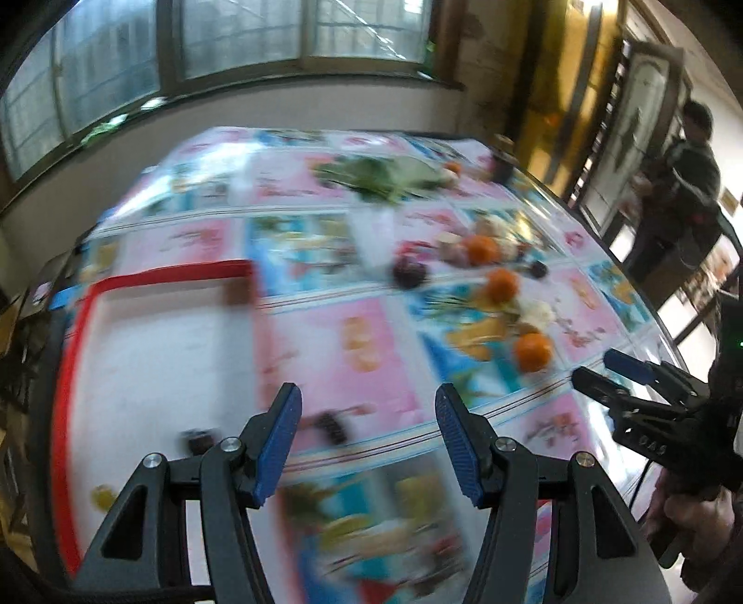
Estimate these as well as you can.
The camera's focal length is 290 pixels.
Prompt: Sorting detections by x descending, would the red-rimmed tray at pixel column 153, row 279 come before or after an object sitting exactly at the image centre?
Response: After

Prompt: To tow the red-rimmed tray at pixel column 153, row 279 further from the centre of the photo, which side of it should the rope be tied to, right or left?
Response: Left

